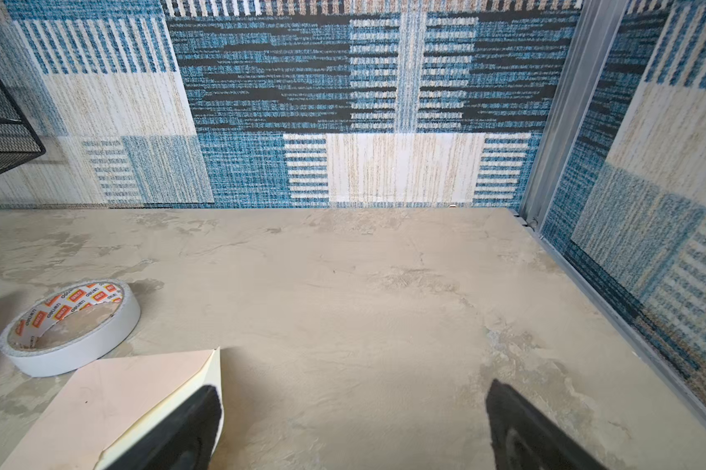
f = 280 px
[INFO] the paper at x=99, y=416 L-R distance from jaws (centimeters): 18.6 to the left
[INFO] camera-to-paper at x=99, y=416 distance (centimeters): 20.5
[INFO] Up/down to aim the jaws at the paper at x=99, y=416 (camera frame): down
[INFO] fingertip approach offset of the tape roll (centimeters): 17.0
